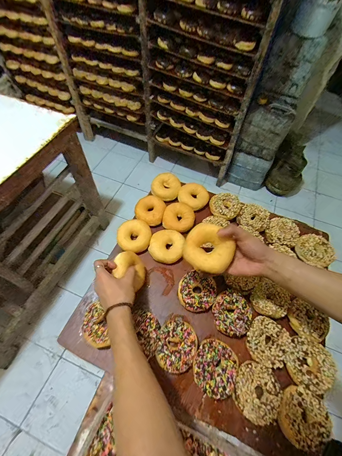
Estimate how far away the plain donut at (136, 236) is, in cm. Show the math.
Endpoints: (116, 236), (151, 236)
Physical size ≈ 9.5 cm
Size in pixels = 151 - 116 = 35 px
Focal length ≈ 220 px
Depth = focal length * physical size / size in pixels = 220 * 9.5 / 35 = 59.7 cm
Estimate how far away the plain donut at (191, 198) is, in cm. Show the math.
Endpoints: (180, 187), (207, 203)
Physical size ≈ 9.5 cm
Size in pixels = sqrt((207 - 180)^2 + (203 - 187)^2) = 31 px
Depth = focal length * physical size / size in pixels = 220 * 9.5 / 31 = 67.4 cm
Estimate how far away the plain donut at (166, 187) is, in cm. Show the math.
Endpoints: (150, 186), (181, 186)
Physical size ≈ 9.8 cm
Size in pixels = 181 - 150 = 31 px
Depth = focal length * physical size / size in pixels = 220 * 9.8 / 31 = 69.5 cm
